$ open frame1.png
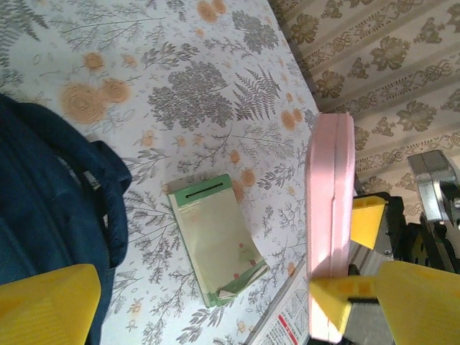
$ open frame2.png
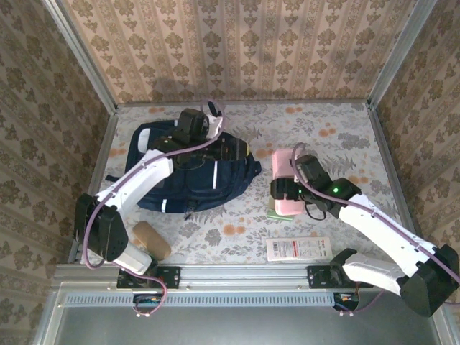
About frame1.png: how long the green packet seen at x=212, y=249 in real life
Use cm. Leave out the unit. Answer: 13.7
